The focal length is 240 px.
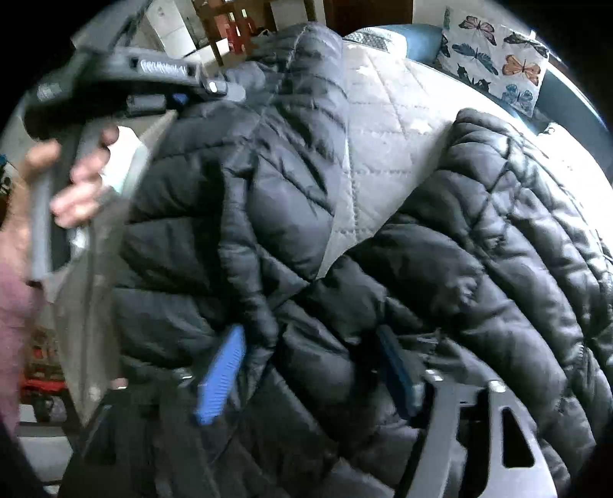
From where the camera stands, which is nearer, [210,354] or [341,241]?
[210,354]

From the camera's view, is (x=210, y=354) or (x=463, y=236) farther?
(x=463, y=236)

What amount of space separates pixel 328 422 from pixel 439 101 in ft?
1.099

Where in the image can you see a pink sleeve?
(12, 299)

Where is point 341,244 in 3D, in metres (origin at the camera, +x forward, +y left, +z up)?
(0.158, -0.023, 0.011)

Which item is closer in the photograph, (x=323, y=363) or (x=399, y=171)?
(x=323, y=363)

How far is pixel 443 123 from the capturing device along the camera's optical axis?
191 mm

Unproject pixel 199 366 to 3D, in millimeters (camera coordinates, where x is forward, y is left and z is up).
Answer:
(72, 39, -37)

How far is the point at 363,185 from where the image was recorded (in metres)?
0.174

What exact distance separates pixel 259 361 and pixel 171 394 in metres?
0.051

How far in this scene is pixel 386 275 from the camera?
0.379ft

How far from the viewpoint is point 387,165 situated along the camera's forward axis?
18.0 cm

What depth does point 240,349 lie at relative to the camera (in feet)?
0.333

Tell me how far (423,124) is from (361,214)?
14.0 centimetres

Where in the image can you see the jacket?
(459, 249)

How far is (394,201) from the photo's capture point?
16.7 cm

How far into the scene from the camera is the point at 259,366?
0.103 meters

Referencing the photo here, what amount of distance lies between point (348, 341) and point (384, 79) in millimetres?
321

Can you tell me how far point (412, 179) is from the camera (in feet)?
0.566
